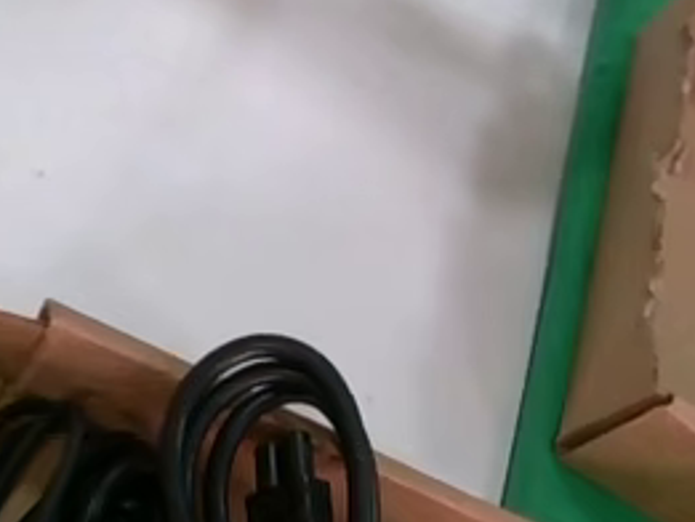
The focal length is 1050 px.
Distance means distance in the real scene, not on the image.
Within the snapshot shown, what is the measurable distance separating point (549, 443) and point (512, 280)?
8.0 centimetres

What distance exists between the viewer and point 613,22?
21.27 inches

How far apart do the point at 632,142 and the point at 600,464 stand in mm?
155

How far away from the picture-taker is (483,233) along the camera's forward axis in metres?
0.436

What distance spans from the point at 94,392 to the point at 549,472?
0.168 m

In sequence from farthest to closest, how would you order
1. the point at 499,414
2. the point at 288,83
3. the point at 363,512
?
the point at 288,83
the point at 499,414
the point at 363,512

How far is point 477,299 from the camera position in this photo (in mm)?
414

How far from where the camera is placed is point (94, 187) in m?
0.355

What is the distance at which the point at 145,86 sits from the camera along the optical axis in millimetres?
391

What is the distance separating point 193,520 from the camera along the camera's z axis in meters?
0.211

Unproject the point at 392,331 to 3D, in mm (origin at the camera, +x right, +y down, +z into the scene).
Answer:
(16, 26, 384)

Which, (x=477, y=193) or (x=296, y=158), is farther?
(x=477, y=193)

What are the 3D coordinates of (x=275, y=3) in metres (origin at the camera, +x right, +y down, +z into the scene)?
(-0.031, -0.106, 0.452)

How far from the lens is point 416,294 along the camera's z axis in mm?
400

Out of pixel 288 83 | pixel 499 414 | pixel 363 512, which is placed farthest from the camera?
pixel 288 83

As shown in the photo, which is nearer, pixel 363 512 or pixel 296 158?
pixel 363 512

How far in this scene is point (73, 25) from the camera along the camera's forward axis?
39.0cm

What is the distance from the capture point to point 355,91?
44.5 cm

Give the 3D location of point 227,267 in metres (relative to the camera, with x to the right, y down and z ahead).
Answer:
(-0.042, 0.003, 0.365)

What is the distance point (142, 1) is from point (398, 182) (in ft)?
0.400

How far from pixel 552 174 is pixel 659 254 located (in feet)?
0.349

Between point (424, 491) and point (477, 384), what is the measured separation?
0.364 ft
